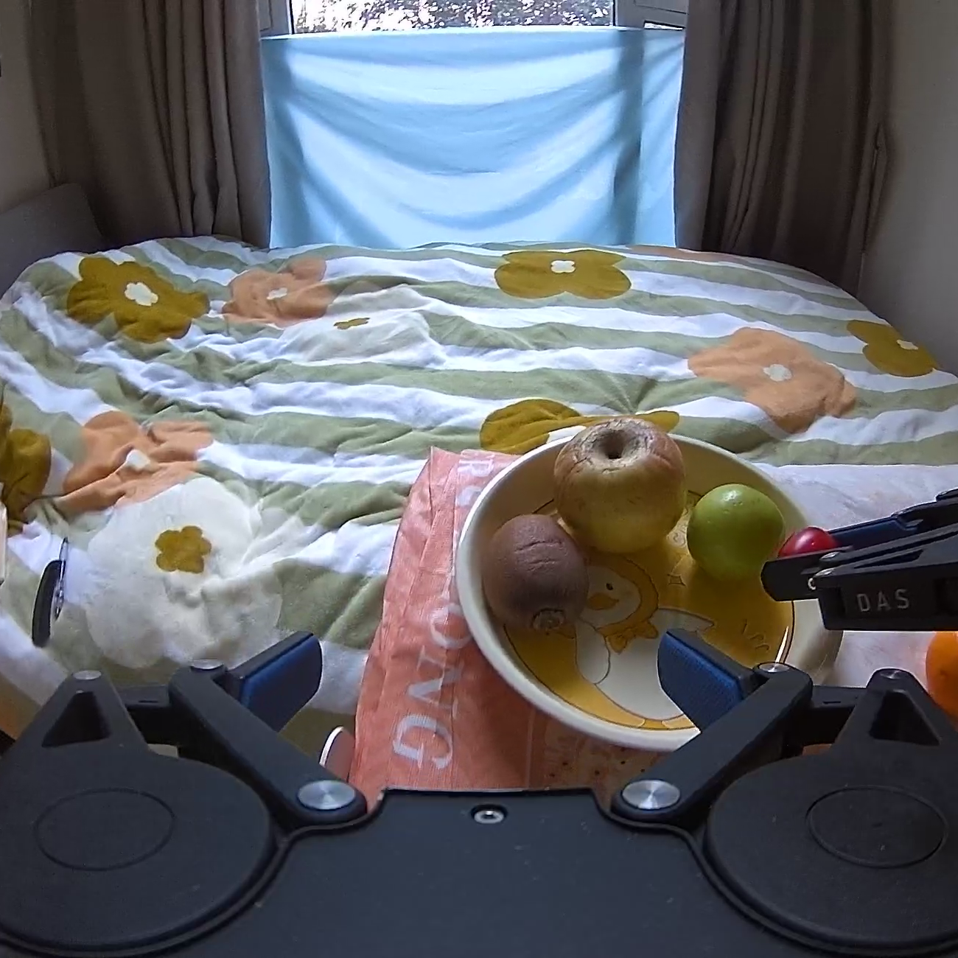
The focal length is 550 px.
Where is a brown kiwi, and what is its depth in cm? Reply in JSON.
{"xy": [534, 571], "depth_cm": 24.7}
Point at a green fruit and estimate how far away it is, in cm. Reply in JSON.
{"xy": [735, 530], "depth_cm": 25.1}
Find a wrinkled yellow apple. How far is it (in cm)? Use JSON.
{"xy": [620, 489], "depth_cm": 25.7}
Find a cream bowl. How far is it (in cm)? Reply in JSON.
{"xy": [468, 545], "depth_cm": 26.7}
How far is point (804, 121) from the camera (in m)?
0.959
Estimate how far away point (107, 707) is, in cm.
7.3
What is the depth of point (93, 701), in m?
0.076
